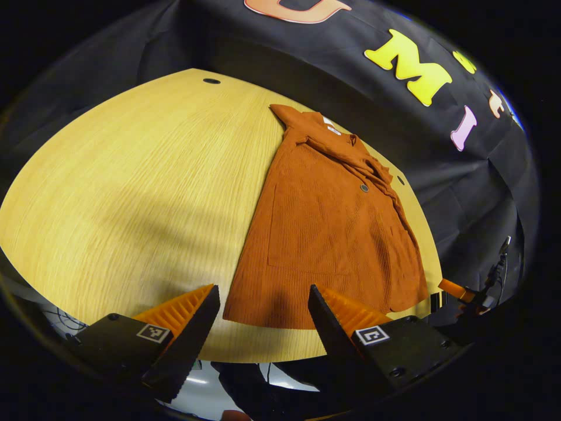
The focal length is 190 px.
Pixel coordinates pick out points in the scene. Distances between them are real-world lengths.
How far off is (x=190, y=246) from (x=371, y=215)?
0.305 meters

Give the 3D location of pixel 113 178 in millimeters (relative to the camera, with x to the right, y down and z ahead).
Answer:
(-169, -39, 131)

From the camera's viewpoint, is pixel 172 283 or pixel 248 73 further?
pixel 248 73

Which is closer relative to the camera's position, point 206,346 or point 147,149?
point 206,346

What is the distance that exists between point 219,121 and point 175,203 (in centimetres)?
19.8

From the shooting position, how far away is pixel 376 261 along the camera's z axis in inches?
10.05

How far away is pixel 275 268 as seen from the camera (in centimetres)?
17.4

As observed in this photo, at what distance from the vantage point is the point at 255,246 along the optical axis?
17.7cm

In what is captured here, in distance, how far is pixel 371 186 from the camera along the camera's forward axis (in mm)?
405

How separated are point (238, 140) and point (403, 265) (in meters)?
0.391

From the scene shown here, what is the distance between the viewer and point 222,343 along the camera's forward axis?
0.109m

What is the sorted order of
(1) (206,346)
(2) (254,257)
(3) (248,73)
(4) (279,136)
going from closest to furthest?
(1) (206,346)
(2) (254,257)
(4) (279,136)
(3) (248,73)

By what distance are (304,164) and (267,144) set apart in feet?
0.242

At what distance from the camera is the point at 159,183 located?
0.160m

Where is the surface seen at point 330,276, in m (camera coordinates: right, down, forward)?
(0.059, 0.087, 0.200)

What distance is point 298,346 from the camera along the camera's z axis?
135 millimetres

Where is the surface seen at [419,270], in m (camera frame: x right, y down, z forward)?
(0.325, 0.153, 0.323)

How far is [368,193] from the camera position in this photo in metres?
0.374

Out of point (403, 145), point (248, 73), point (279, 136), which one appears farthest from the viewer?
point (403, 145)

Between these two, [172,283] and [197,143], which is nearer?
[172,283]

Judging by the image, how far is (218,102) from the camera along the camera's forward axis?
31.6 cm

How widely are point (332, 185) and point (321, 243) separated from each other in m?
0.137

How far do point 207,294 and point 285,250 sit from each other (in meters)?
0.100
